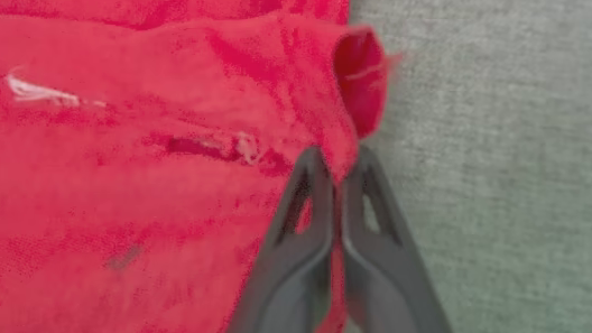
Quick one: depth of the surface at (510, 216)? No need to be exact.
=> 11 centimetres, roughly.
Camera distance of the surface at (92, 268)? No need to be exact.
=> Around 12 centimetres.
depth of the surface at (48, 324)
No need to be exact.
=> I'd say 12 centimetres.
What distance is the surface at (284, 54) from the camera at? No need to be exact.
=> Looks like 11 centimetres.
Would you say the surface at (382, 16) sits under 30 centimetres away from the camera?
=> Yes
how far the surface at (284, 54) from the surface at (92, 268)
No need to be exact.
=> Approximately 6 centimetres.
